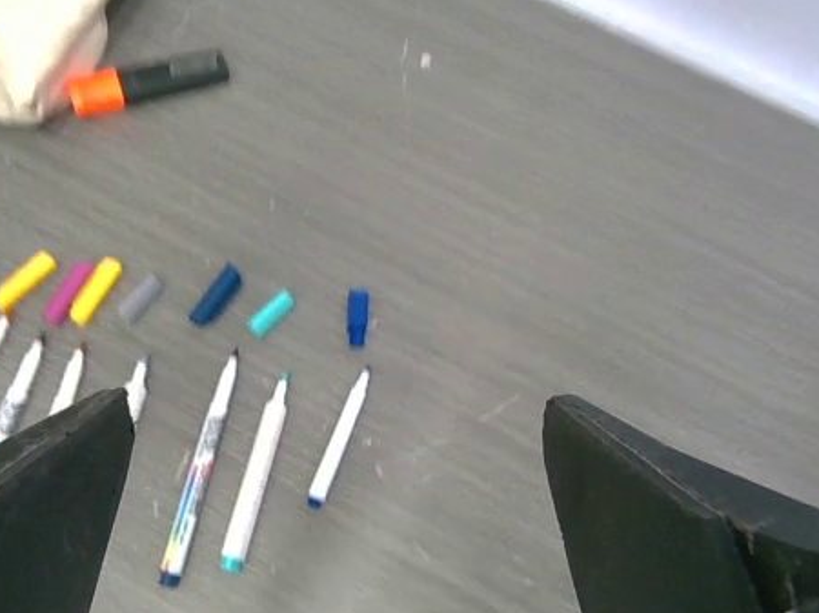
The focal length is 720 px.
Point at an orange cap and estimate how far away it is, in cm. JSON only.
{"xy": [93, 95], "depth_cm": 46.8}
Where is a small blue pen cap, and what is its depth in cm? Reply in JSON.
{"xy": [212, 304], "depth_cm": 42.5}
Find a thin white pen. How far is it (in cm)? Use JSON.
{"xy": [242, 519], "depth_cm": 38.2}
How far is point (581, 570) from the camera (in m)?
0.125
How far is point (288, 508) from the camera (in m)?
0.393
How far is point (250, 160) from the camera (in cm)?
47.5
